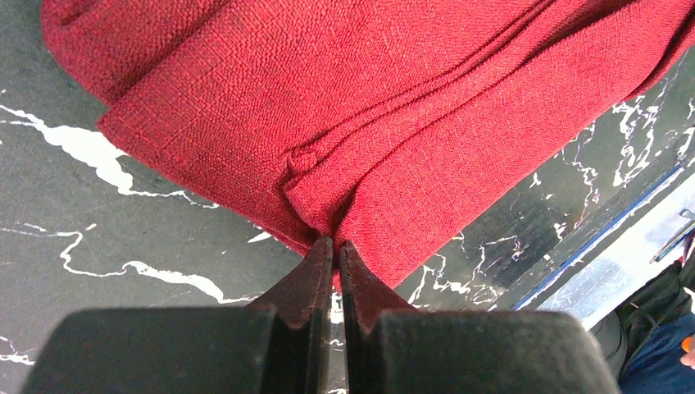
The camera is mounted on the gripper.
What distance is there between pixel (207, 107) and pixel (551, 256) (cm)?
Best guess: 36.1 centimeters.
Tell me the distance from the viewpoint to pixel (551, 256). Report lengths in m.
Looks like 0.349 meters.
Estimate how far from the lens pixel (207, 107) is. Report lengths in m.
0.098 meters from the camera.
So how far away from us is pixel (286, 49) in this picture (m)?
It's 0.101 meters away.
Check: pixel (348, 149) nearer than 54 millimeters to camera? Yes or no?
no
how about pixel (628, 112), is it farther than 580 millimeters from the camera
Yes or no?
no
